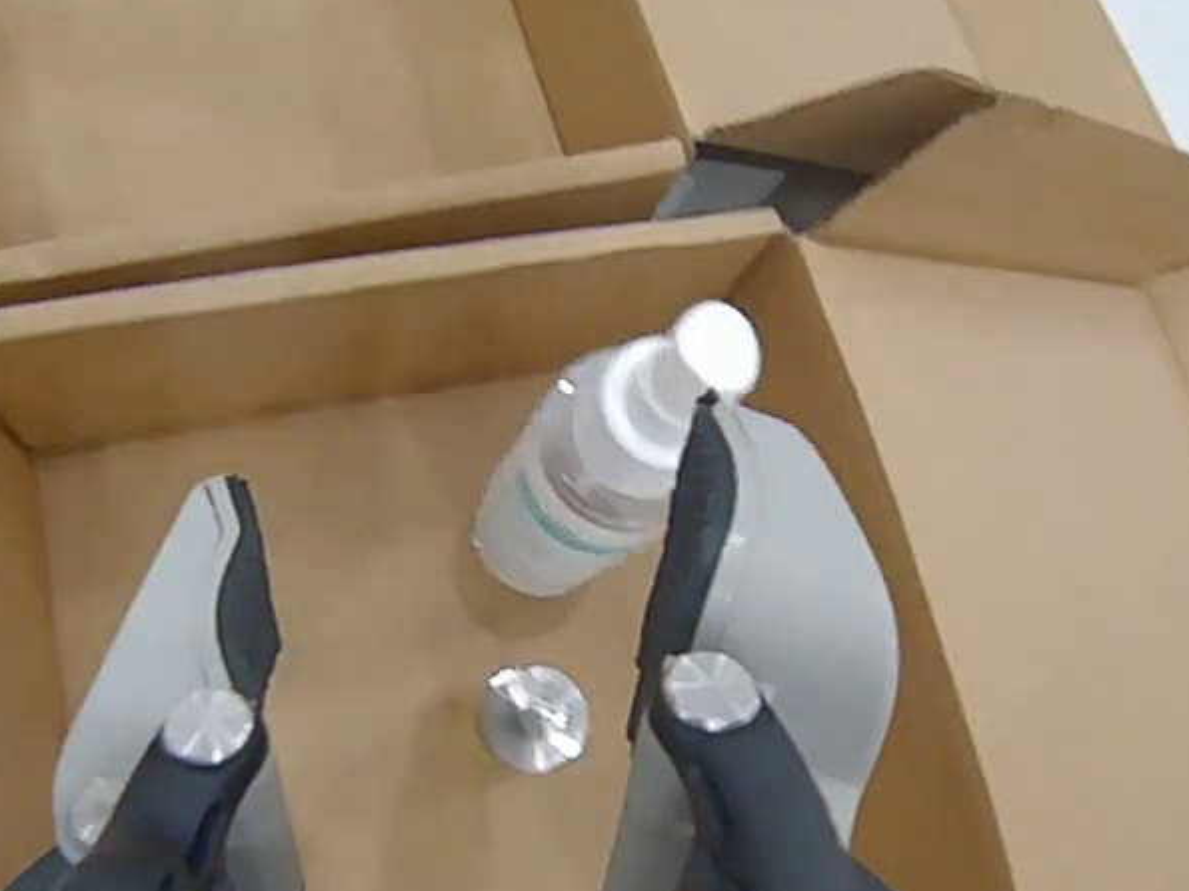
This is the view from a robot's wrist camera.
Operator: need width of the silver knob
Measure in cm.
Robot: 2.6 cm
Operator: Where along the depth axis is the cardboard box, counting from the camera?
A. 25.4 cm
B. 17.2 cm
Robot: A.
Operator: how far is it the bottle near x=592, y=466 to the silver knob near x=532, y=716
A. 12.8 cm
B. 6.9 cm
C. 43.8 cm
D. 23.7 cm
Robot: B.
